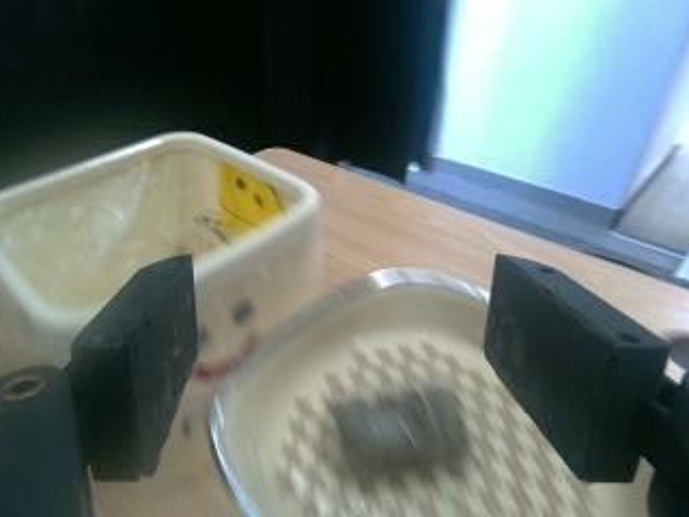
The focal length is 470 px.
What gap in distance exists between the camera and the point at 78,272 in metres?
0.296

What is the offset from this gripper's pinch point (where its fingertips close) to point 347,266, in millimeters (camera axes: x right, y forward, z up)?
(3, 348, -1)

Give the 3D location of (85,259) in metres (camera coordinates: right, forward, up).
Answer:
(-0.175, 0.300, -0.001)

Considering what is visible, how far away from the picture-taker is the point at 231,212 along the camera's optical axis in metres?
0.334

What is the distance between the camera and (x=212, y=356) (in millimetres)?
238

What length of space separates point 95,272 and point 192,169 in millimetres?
103

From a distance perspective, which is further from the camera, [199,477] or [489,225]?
[489,225]

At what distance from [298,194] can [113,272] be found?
0.152 metres

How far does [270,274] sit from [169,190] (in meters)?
0.153

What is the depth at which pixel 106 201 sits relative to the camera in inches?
12.24

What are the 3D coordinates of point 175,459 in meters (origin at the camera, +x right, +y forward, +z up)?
(-0.104, 0.279, -0.124)

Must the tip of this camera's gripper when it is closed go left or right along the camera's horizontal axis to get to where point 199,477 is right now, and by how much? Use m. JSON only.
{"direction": "left", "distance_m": 0.087}

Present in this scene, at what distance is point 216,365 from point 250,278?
5.2 centimetres

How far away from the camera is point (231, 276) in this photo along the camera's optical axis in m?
0.222

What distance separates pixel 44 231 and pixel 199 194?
0.366ft

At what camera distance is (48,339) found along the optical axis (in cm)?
20.0

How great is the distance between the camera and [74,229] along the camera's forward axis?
0.294 metres

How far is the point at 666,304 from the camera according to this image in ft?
1.372

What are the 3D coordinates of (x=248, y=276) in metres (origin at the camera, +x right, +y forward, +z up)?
(-0.048, 0.232, -0.009)

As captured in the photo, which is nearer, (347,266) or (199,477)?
(199,477)

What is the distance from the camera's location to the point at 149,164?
13.06 inches

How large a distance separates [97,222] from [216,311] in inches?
5.61

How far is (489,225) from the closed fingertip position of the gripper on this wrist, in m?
0.446
